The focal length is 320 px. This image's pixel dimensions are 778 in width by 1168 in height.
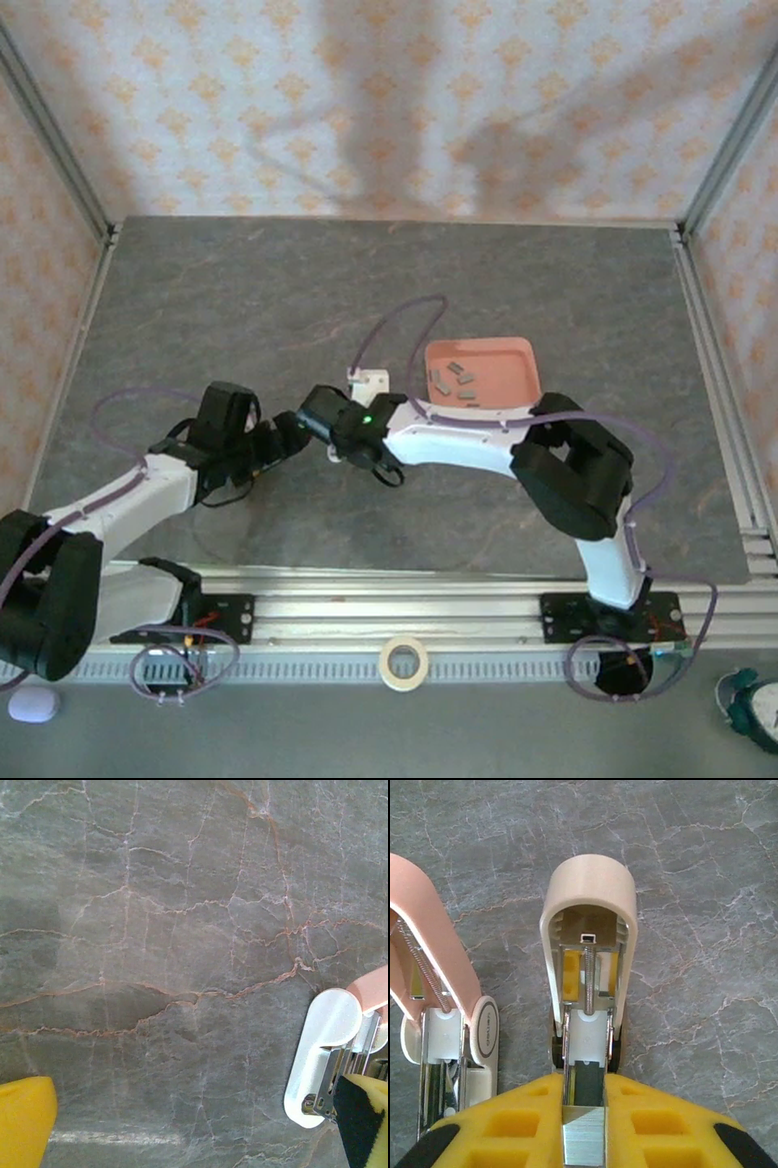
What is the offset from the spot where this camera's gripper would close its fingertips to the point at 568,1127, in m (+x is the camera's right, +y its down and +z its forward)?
(-0.006, 0.012, 0.002)

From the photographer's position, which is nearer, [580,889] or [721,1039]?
[580,889]

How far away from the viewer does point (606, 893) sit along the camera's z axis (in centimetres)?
6.5

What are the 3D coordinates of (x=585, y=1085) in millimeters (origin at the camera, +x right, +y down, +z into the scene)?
(0, 39, 110)

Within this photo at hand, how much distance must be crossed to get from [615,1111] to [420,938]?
0.063 m

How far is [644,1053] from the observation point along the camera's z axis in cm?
12.9

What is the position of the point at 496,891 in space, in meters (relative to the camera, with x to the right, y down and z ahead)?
(-0.039, -0.037, 0.140)

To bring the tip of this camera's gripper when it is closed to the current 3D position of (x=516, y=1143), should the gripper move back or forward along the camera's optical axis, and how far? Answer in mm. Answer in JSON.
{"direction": "back", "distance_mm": 35}

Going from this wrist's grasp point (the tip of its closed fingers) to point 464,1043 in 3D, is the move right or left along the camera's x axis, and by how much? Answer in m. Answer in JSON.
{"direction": "left", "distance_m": 0.043}

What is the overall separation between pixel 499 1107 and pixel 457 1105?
0.052 m

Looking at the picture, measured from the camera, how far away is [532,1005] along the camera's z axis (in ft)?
0.439

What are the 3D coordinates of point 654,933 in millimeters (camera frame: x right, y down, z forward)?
(30, -17, 135)

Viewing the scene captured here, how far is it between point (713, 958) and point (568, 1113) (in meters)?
0.085

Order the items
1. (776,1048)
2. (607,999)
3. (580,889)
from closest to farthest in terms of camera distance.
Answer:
1. (580,889)
2. (607,999)
3. (776,1048)

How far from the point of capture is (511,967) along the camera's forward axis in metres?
0.136

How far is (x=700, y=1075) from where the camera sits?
12.7 centimetres

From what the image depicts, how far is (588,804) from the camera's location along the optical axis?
14.2 cm

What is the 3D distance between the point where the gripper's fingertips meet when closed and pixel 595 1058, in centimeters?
1.8

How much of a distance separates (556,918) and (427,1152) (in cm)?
5.1

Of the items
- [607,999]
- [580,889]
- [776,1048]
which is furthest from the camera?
[776,1048]

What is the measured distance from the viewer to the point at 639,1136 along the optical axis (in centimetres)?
6.0

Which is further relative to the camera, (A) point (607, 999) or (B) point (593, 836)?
(B) point (593, 836)

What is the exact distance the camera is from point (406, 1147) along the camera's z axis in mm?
130

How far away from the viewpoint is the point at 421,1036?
0.370ft

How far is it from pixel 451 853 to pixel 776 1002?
15.5 centimetres

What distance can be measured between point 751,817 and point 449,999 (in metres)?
0.148
